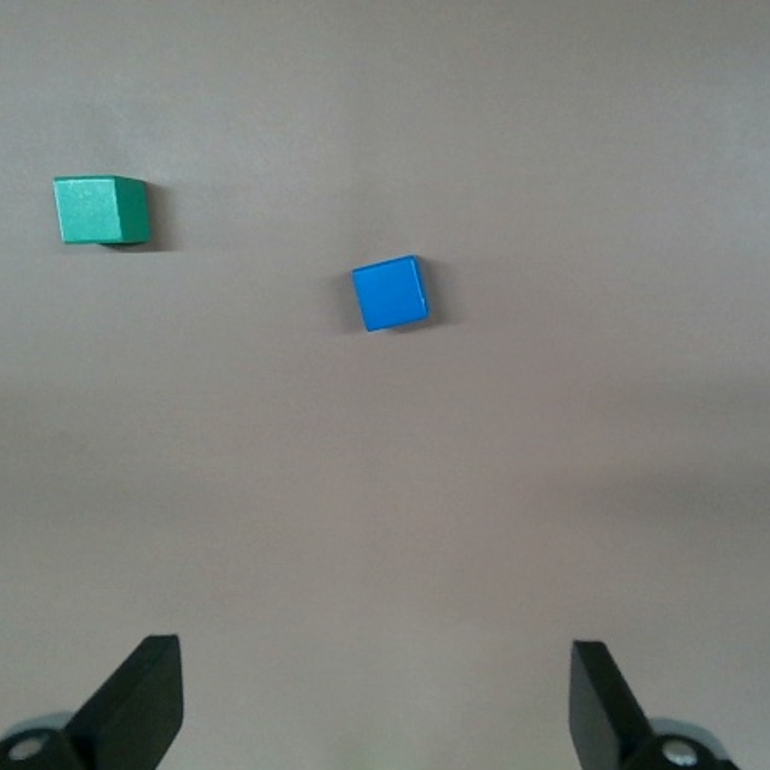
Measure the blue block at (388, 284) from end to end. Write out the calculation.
Physical span ~ 5.0 cm
Edges: (383, 261), (399, 325)
Span in the image = sqrt((399 - 383)**2 + (325 - 261)**2) = 66 px
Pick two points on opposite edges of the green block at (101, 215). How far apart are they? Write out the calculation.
Physical span ~ 4.9 cm
Edges: (101, 177), (101, 243)
Span in the image = 243 - 177 = 66 px
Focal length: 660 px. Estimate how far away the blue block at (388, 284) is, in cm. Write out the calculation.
Distance = focal length * physical span / span in the image = 660 * 5.0 / 66 = 50.0 cm
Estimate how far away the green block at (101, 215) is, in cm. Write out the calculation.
Distance = focal length * physical span / span in the image = 660 * 4.9 / 66 = 49.0 cm
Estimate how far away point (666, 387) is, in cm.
57.0
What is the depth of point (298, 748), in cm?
67.9
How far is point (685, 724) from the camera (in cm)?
65.3
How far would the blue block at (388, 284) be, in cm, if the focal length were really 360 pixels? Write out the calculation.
Distance = focal length * physical span / span in the image = 360 * 5.0 / 66 = 27.3 cm
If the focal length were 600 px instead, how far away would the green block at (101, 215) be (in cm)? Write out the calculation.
Distance = focal length * physical span / span in the image = 600 * 4.9 / 66 = 44.5 cm
